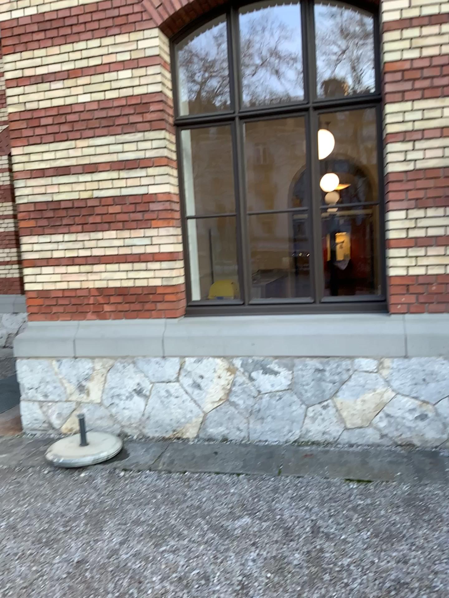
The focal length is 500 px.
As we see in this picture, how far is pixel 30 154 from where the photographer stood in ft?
14.2

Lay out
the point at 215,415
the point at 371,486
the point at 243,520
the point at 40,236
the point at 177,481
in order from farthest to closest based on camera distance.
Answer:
1. the point at 40,236
2. the point at 215,415
3. the point at 177,481
4. the point at 371,486
5. the point at 243,520

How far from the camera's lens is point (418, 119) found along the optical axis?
11.8 feet

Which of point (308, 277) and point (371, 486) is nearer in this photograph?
point (371, 486)

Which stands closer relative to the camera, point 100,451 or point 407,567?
point 407,567

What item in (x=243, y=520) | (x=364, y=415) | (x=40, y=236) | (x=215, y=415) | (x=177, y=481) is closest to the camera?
(x=243, y=520)

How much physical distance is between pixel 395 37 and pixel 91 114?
2461 millimetres

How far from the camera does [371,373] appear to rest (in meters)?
3.76

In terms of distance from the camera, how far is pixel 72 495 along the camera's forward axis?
335 cm

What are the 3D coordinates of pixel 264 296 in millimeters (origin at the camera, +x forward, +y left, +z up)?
(4254, -350, -36)

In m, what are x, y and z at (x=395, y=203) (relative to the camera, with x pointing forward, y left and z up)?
(3.71, -1.29, 0.67)

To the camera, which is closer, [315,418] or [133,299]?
[315,418]

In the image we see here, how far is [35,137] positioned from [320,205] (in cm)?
253

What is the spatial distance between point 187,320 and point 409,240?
1.86 metres

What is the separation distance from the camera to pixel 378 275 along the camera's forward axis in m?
3.89

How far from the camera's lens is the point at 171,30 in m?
4.02

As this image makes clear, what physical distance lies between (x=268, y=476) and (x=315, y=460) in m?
0.40

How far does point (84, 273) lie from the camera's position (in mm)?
4344

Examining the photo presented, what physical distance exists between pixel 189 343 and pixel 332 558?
200 cm

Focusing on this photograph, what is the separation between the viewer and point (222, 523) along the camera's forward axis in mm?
2902

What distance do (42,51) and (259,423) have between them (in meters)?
3.63

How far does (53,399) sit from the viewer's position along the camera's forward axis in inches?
174

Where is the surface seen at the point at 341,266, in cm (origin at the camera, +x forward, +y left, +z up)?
(409, -98, 22)
